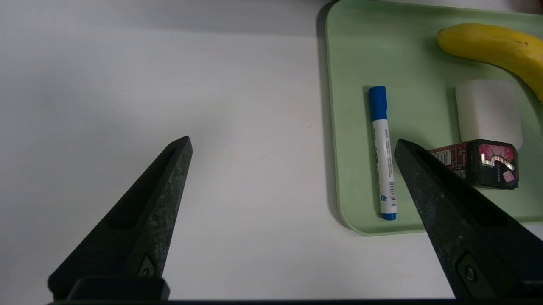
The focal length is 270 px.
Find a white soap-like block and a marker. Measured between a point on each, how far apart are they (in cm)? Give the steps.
White soap-like block: at (487, 102), depth ~ 30.5 cm
Marker: at (376, 93), depth ~ 29.9 cm
Difference across the image ~ 12.9 cm
Depth difference = 30.5 - 29.9 = 0.6 cm
Total distance = sqrt(difference across the image**2 + depth difference**2) = sqrt(12.9**2 + 0.6**2) = 12.9 cm
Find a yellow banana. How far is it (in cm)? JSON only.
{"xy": [494, 45], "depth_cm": 31.4}
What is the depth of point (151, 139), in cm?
26.9
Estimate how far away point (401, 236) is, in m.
0.296
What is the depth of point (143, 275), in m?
0.074
